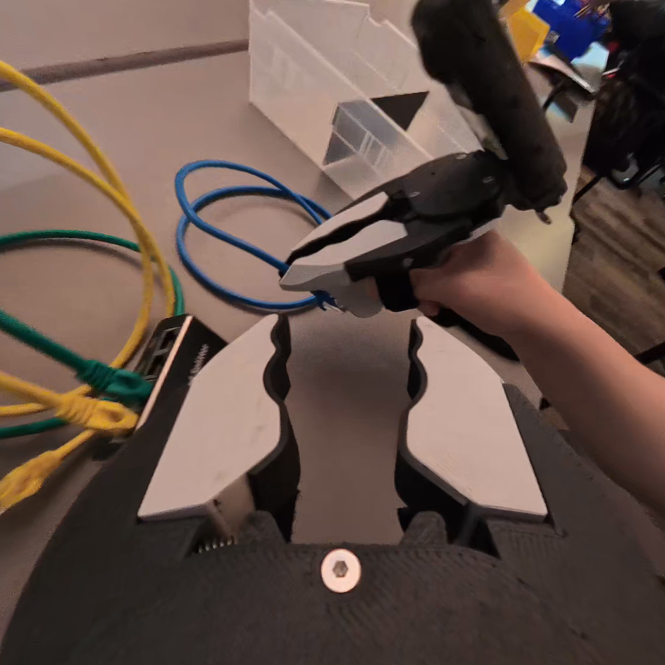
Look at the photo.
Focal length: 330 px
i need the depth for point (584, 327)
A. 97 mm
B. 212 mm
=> B
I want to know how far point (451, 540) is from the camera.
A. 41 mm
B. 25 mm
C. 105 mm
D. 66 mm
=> D
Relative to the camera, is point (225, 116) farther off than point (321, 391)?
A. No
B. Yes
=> B
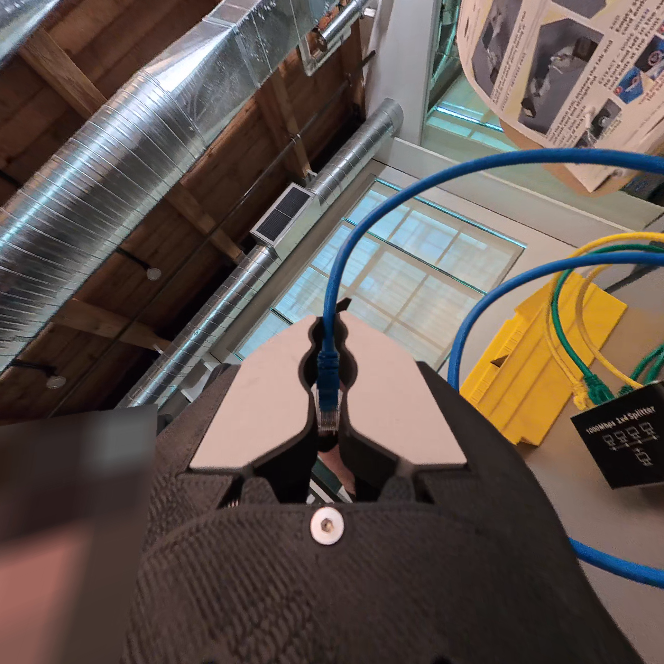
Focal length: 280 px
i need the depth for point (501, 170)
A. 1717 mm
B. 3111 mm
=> B
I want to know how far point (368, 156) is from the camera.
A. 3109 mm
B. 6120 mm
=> A
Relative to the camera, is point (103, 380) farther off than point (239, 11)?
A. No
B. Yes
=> B
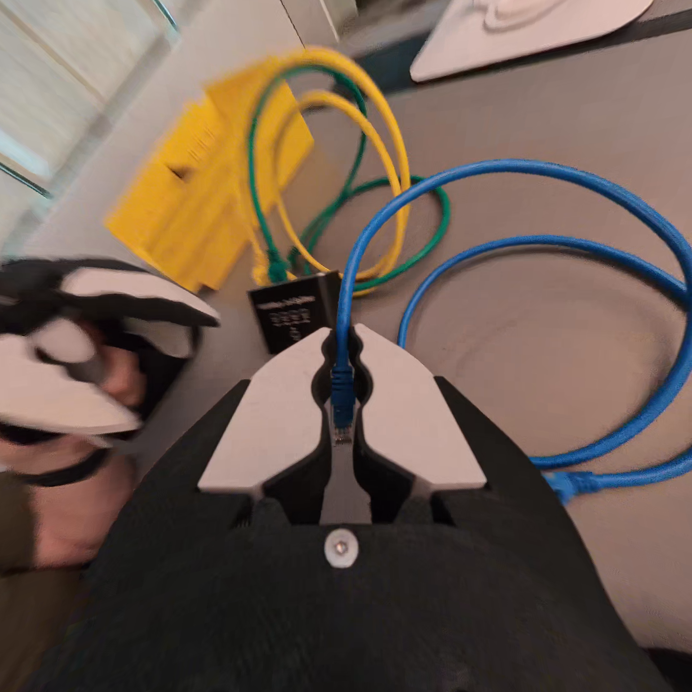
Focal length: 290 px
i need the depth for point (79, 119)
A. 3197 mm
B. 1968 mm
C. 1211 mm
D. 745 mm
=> B
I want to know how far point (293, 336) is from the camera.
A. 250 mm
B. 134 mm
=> A
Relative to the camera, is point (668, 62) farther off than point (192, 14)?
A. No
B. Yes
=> A
